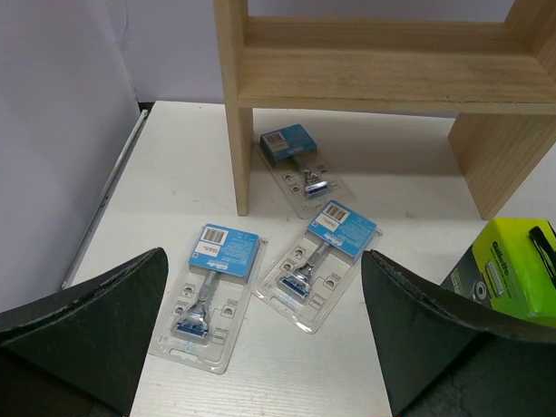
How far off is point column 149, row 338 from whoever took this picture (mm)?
128
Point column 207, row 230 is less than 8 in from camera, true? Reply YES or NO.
NO
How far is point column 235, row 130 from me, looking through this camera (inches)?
16.7
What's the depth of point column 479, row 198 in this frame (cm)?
56.7
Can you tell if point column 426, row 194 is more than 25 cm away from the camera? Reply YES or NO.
YES
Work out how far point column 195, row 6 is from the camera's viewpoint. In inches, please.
23.3
